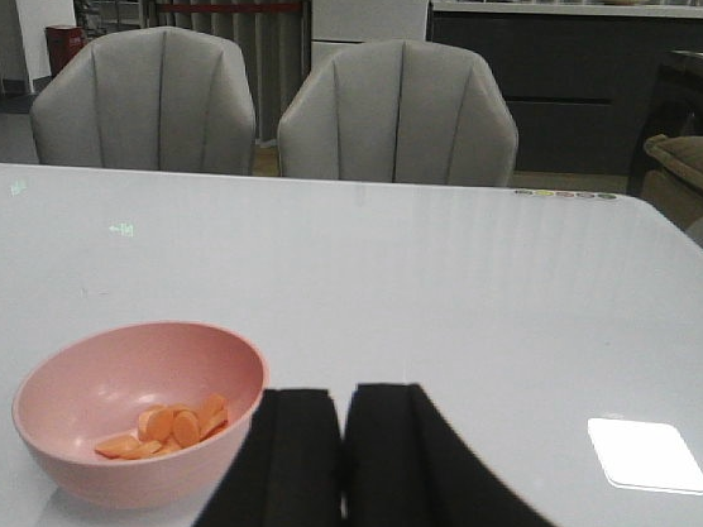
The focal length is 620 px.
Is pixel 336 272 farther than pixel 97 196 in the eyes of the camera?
No

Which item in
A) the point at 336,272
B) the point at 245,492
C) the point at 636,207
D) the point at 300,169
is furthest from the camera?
the point at 300,169

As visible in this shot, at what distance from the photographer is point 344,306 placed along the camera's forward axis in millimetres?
557

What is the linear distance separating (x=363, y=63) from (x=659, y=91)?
1.236 metres

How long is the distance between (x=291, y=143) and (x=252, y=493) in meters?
1.193

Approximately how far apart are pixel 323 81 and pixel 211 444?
107.4 centimetres

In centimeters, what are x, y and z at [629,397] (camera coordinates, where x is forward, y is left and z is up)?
(45.4, -19.7, -9.5)

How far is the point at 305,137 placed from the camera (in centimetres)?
125.5

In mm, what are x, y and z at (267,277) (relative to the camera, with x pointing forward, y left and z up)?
(605, 82, -14)

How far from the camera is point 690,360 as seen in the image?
503 mm

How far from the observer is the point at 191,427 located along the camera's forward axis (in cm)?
36.7

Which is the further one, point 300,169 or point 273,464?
point 300,169

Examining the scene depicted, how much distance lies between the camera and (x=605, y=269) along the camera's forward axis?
65.5 centimetres

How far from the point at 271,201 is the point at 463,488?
2.459 feet

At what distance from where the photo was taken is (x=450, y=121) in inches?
50.71

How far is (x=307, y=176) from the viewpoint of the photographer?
1276 mm

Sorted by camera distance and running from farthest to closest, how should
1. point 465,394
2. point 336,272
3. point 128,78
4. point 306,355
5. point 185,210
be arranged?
1. point 128,78
2. point 185,210
3. point 336,272
4. point 306,355
5. point 465,394

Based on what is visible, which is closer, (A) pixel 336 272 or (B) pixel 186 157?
(A) pixel 336 272

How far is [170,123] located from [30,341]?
98.7cm

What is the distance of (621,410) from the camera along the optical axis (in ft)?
1.440

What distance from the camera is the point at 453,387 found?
0.452 m

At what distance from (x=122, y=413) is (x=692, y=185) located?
141.8cm

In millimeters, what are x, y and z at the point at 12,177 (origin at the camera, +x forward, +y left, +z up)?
(864, 477, 121)
